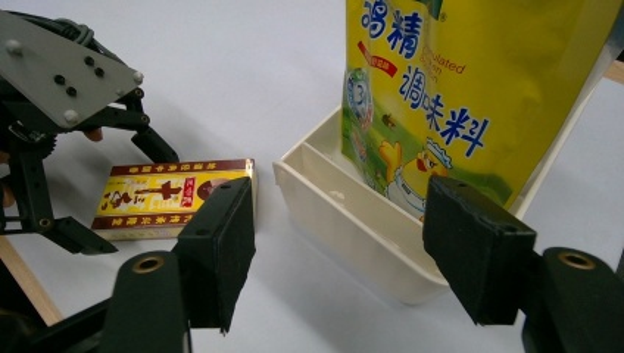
<question>Estimate the distance between the camera and the surface at (431, 146).
(A) 6.1 inches
(B) 9.7 inches</question>
<answer>(A) 6.1 inches</answer>
<question>In the actual world, the yellow seasoning pouch near (470, 94) is how far from the surface at (330, 274)?
(A) 3.4 inches
(B) 6.3 inches
(C) 1.8 inches</question>
<answer>(B) 6.3 inches</answer>
<question>Quick one: depth of the yellow seasoning pouch near (470, 94)?
(A) 7.7 inches
(B) 5.0 inches
(C) 3.3 inches
(D) 11.8 inches</question>
<answer>(B) 5.0 inches</answer>
<question>How far do you reckon the surface at (302, 68) is from the surface at (455, 224)?
(A) 6.6 inches
(B) 3.5 inches
(C) 12.5 inches</question>
<answer>(C) 12.5 inches</answer>
<question>What's the camera depth reading for the surface at (607, 40)?
(A) 2.1 inches
(B) 8.5 inches
(C) 3.3 inches
(D) 5.3 inches</question>
<answer>(C) 3.3 inches</answer>
<question>Give the depth of the surface at (455, 224) relative to the camera.
(A) 3.3 inches
(B) 12.5 inches
(C) 24.4 inches
(D) 6.4 inches</question>
<answer>(A) 3.3 inches</answer>
<question>Depth estimate for the surface at (330, 274), please.
(A) 6.1 inches
(B) 9.4 inches</question>
<answer>(B) 9.4 inches</answer>
